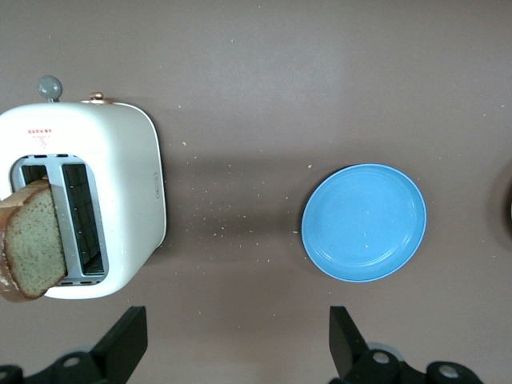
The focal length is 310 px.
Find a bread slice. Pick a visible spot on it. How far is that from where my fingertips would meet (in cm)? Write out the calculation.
Where the fingertips would meet: pixel (239, 312), depth ≈ 16.4 cm
Bread slice: pixel (32, 252), depth ≈ 29.9 cm
Ahead = object depth - fingertip depth = 29.9 - 16.4 = 13.5 cm
Right of the fingertips ≈ -21.0 cm
Down from the fingertips ≈ -0.7 cm
Distance = √(ahead² + right² + down²) = √(13.5² + (-21.0)² + (-0.7)²) = 25.0 cm
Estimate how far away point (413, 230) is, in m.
0.502
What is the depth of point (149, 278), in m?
0.532
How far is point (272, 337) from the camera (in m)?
0.567
